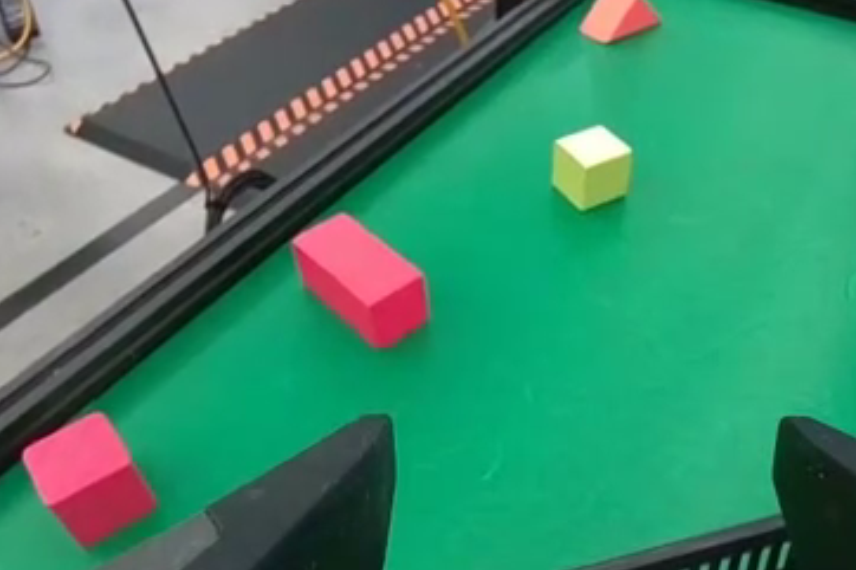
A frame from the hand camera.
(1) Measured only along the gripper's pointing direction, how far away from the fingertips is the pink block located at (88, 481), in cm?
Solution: approximately 13.6 centimetres
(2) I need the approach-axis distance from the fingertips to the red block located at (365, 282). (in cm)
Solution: approximately 22.8 centimetres
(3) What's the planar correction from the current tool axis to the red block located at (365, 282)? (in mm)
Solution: left: 78 millimetres and down: 41 millimetres
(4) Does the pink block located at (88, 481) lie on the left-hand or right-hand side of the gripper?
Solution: left
